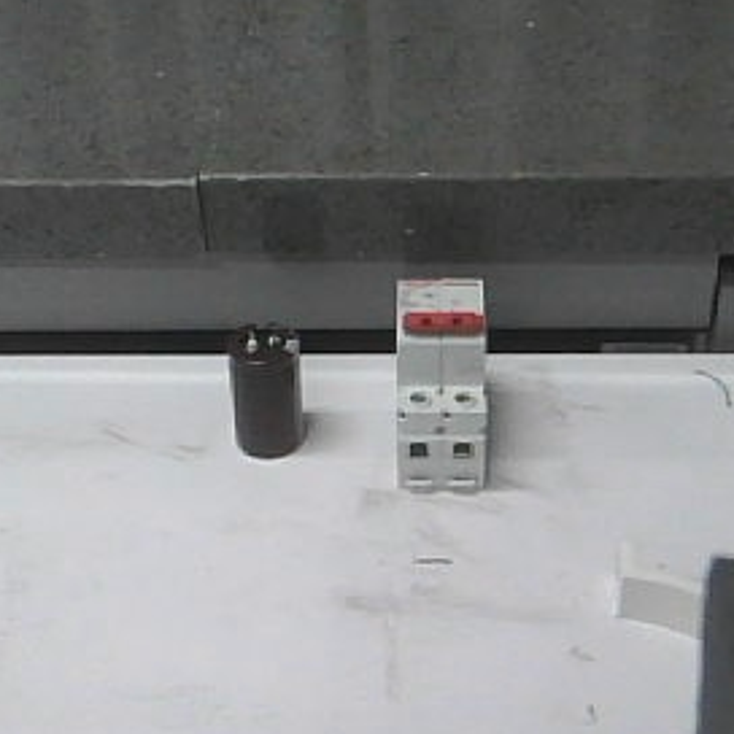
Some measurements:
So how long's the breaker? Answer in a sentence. Measured along its longest side, the breaker is about 84 millimeters.
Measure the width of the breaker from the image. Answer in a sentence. From the image, the width of the breaker is estimated at 34 millimeters.
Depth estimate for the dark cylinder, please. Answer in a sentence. In this image, the depth of the dark cylinder is roughly 542 millimeters.
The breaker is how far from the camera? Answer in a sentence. Along the camera's viewing axis, the breaker is 523 millimeters out.
